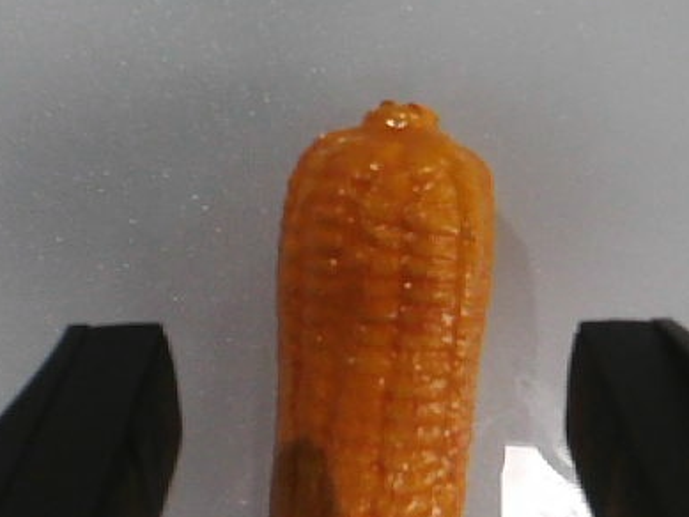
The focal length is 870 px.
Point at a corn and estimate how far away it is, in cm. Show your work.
Position in the image: (388, 202)
Edge pixels: (280, 348), (479, 356)
Size in the image = sqrt((479 - 280)^2 + (356 - 348)^2) = 199 px
Physical size: about 3.9 cm
Depth = focal length * physical size / size in the image = 870 * 3.9 / 199 = 17.1 cm
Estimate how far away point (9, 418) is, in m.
0.090
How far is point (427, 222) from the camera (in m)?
0.165
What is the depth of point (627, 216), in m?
0.207
